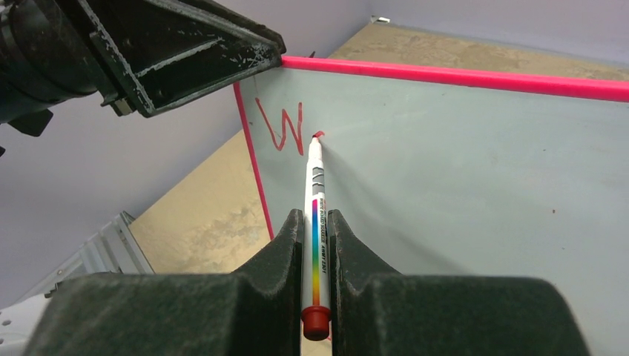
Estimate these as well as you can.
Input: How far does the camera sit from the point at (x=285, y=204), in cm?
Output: 27.6 cm
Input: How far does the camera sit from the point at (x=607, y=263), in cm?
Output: 14.1 cm
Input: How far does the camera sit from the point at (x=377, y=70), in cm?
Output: 16.6 cm
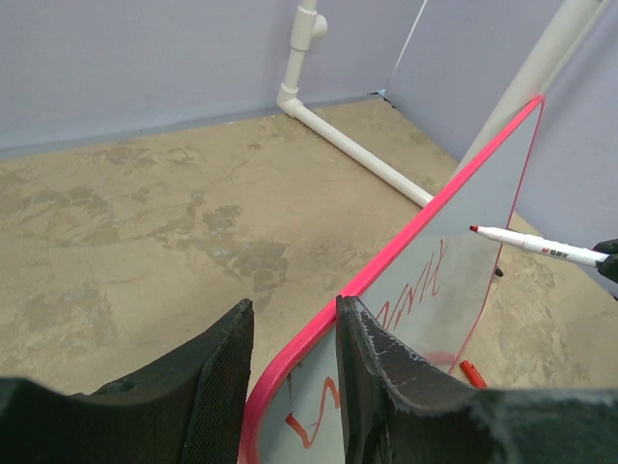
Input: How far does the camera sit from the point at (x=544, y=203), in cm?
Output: 80.4 cm
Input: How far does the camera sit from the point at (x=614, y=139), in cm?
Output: 68.5 cm
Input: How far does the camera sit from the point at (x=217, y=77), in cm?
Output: 69.2 cm
